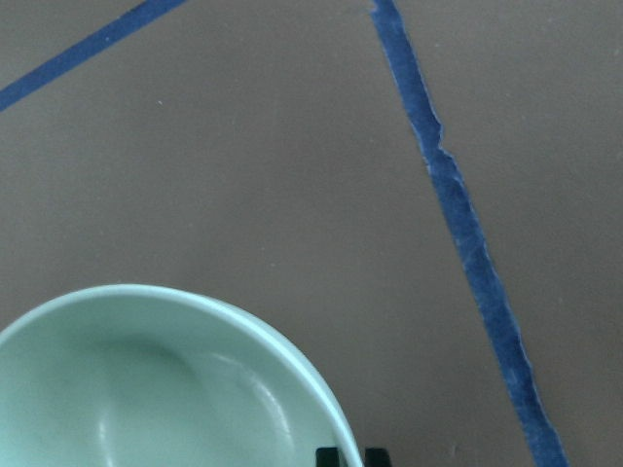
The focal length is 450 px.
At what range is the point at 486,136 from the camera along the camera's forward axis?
151 mm

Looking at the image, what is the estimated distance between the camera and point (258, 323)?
174mm

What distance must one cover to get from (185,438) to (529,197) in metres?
0.16

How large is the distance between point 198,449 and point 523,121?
0.17 meters

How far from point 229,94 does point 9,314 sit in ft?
0.50

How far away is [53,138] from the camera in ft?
0.69

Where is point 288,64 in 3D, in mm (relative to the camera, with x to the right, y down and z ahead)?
(-9, -64, 173)

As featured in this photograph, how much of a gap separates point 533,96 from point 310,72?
0.258ft

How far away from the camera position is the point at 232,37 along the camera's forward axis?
18.1 cm

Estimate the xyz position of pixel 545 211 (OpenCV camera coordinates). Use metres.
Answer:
(0.075, -0.007, 0.146)

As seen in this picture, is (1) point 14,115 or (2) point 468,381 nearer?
(2) point 468,381

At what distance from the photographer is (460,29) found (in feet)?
0.51

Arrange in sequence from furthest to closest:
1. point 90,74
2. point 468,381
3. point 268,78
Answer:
point 90,74, point 268,78, point 468,381

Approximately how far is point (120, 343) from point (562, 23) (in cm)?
19.3

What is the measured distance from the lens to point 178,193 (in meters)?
0.19

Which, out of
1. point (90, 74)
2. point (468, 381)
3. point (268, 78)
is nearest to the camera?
point (468, 381)

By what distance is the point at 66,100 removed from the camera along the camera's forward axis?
20.7 cm

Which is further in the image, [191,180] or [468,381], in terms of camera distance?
[191,180]

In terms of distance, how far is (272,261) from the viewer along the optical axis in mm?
175

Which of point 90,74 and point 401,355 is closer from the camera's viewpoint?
point 401,355

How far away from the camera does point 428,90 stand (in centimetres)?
15.7

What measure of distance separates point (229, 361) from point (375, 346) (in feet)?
0.18

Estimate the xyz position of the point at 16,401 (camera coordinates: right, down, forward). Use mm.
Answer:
(-111, 64, 168)
